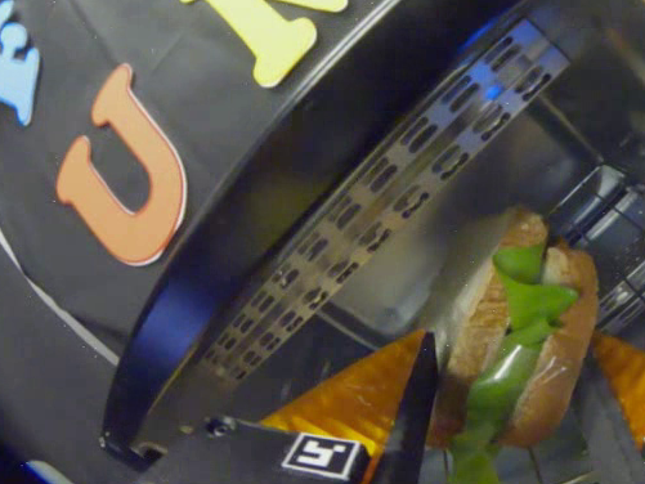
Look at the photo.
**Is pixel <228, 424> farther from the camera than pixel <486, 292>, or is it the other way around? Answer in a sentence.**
Comparing how far pixel <228, 424> and pixel <486, 292> are from the camera, the farther is pixel <486, 292>.

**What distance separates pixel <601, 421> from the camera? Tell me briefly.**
Pixel <601, 421> has a depth from the camera of 7.1 cm.

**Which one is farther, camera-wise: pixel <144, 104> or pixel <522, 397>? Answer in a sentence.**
Comparing how far pixel <144, 104> and pixel <522, 397> are from the camera, the farther is pixel <144, 104>.

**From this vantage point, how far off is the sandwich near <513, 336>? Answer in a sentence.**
The z-distance from the camera to the sandwich near <513, 336> is 9.6 cm.

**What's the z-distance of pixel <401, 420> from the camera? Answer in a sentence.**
The distance from the camera to pixel <401, 420> comes out to 8.6 cm.

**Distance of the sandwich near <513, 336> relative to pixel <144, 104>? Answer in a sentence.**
The distance separating pixel <144, 104> and the sandwich near <513, 336> is roughly 68.3 cm.

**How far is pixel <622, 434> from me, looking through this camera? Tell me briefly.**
In camera coordinates, pixel <622, 434> has a depth of 6.0 cm.

